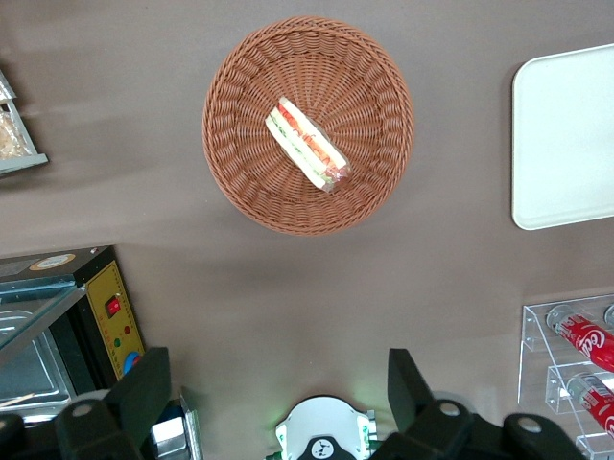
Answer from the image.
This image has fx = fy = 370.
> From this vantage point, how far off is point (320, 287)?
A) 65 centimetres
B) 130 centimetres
A
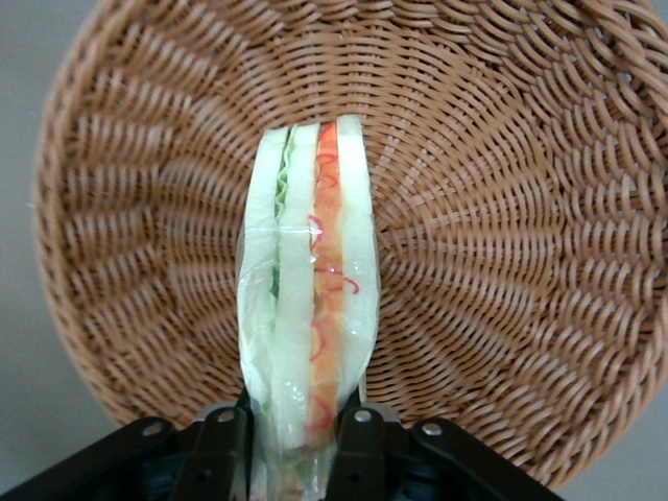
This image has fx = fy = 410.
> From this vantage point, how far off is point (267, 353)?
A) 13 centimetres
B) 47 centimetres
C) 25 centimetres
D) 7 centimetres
A
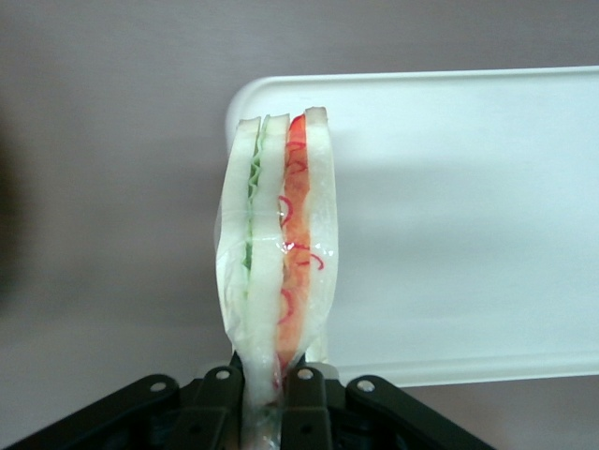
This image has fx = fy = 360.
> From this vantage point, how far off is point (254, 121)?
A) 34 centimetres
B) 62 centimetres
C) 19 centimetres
C
